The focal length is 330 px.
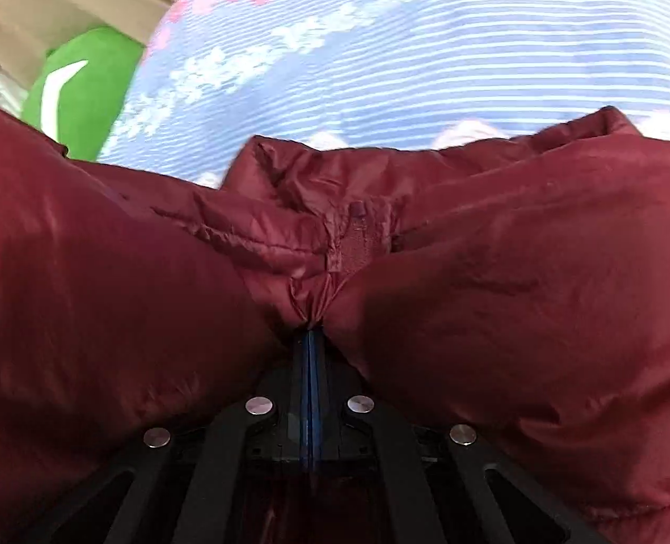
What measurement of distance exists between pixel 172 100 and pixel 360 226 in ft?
0.890

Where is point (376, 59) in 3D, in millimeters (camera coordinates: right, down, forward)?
(27, -123, 160)

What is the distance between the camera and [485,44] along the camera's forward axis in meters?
0.126

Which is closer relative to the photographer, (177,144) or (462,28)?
(462,28)

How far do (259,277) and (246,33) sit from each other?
9.81 inches

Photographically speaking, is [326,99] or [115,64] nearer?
[326,99]

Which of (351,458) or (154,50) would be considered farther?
(154,50)

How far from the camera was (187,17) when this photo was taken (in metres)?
0.251

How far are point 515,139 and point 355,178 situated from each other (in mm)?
81

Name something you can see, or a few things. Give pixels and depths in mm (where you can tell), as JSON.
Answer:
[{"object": "bed cover", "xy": [411, 54], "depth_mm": 149}, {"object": "jacket", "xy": [543, 285]}]

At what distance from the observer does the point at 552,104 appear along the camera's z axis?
11.7 cm

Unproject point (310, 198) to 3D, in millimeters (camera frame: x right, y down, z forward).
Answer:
(-11, -34, 149)

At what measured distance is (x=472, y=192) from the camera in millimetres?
122

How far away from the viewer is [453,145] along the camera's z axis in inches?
5.62

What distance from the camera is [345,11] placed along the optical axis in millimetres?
187

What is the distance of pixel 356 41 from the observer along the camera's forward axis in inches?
6.78

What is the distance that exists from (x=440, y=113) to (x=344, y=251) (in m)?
0.087

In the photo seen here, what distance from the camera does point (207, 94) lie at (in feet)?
0.809
